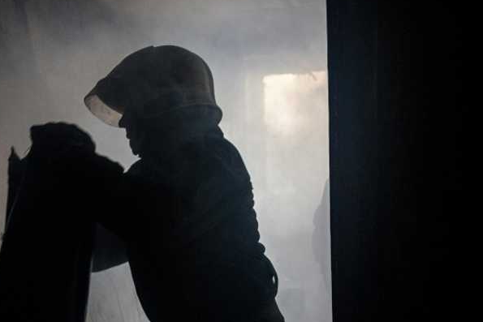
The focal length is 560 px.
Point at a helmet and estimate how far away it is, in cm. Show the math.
Position in the image: (152, 86)
Edges: (84, 100), (210, 73)
Size in pixels = sqrt((210 - 84)^2 + (100 - 73)^2) = 129 px
Real size: about 31.2 cm
Depth = focal length * real size / size in pixels = 560 * 31.2 / 129 = 135.4 cm
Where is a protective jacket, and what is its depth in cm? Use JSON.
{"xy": [187, 229], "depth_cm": 120.6}
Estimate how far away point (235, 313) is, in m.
1.277
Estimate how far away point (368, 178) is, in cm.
55.5
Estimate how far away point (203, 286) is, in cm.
124.7
